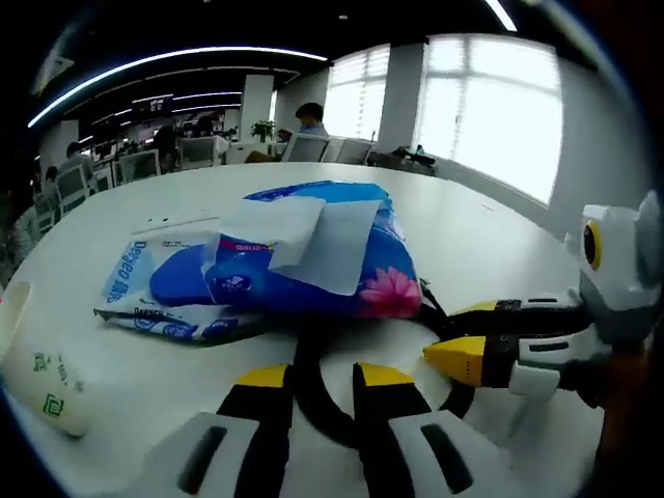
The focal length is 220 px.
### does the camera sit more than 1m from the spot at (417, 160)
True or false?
true

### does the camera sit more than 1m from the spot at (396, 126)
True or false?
true

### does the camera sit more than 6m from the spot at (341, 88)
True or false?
false

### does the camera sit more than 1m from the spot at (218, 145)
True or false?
true

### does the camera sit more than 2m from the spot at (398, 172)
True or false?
false

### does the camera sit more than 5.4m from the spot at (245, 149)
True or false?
false

